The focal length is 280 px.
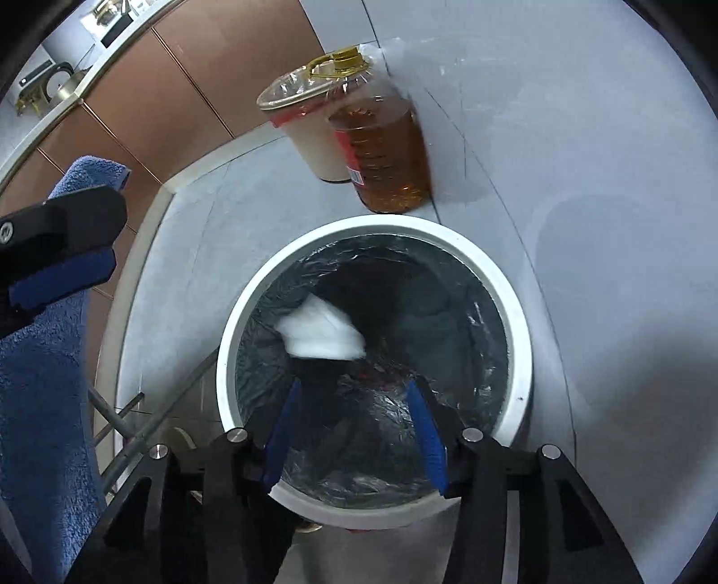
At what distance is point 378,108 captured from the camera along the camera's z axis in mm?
387

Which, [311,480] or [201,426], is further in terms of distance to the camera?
[201,426]

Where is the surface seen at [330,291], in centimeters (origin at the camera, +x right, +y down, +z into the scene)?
(-2.5, -2.3, 28.7)

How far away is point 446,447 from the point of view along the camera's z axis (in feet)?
0.24

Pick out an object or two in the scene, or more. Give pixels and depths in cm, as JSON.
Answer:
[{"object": "tissue", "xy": [321, 334], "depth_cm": 26.8}, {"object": "white bin", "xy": [511, 309], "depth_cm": 17.1}]

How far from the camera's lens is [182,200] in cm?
94.5

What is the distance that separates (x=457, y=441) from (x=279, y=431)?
0.06 meters

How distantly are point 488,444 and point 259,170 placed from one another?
0.99 meters

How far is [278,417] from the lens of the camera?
0.09 meters

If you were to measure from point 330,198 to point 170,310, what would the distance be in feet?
1.85

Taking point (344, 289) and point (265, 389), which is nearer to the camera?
point (265, 389)

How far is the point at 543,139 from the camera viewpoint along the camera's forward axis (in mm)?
82

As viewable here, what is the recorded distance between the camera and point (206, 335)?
1.982 feet

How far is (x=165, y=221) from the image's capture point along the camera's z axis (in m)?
0.93

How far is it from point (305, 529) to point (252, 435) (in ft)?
1.43

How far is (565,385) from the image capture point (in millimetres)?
116

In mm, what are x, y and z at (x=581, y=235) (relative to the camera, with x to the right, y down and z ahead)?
(93, -32, 81)

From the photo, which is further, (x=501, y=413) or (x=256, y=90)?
(x=256, y=90)
